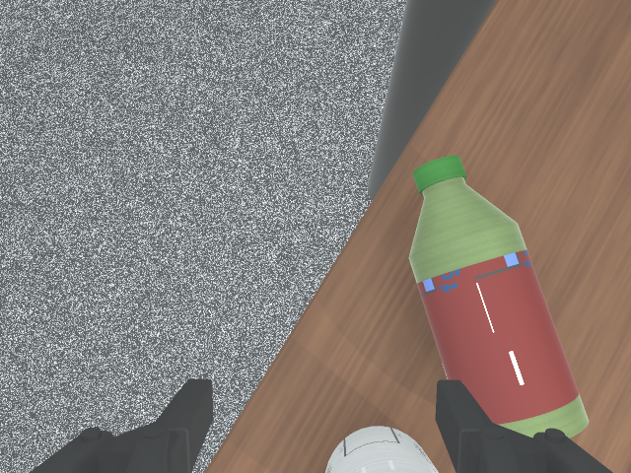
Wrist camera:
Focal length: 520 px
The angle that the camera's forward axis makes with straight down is 10 degrees.
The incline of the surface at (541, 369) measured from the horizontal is 16 degrees.
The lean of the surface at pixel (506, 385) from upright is 70 degrees.
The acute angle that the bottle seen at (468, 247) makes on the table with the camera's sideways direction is 74 degrees.
